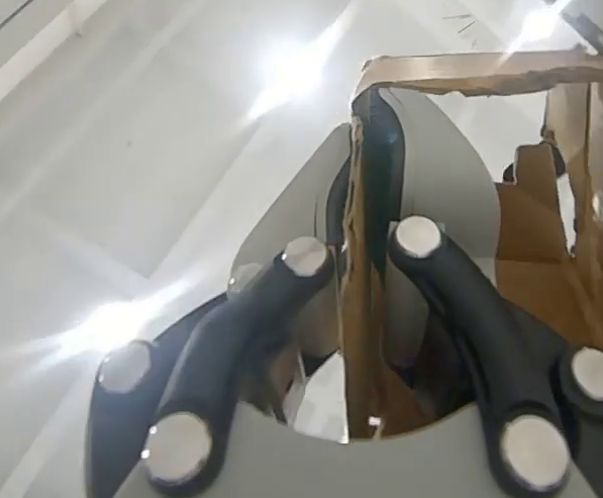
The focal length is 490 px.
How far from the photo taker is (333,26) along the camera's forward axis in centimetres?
392.0

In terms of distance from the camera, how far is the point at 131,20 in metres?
3.752

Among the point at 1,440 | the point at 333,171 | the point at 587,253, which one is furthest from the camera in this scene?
the point at 1,440

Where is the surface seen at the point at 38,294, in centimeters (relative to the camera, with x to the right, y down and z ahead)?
(-172.9, 29.5, 353.2)

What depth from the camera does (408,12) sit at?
396.4 centimetres

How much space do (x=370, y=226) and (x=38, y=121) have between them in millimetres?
4110

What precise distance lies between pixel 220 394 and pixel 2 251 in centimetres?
392.9

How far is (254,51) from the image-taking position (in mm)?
3888

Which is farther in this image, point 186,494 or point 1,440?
point 1,440

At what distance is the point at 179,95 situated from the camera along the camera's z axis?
3822 millimetres

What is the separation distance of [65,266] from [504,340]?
3.829 meters

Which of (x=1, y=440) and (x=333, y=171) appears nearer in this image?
(x=333, y=171)

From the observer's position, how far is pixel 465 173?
3.86 inches

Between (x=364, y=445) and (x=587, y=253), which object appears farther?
(x=587, y=253)

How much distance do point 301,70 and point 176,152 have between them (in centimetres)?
123.2

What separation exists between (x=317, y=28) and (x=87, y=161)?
2.144 meters

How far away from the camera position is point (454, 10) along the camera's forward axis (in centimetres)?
398.0

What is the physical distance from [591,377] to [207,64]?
414.7cm

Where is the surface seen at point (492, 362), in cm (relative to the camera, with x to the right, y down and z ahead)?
(2.8, 1.6, 7.1)

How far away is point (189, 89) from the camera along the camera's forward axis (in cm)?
383.2

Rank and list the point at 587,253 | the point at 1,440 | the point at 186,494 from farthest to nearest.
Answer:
the point at 1,440
the point at 587,253
the point at 186,494

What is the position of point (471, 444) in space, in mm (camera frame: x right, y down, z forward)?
(22, 24, 67)

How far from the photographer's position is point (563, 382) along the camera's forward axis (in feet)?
0.233
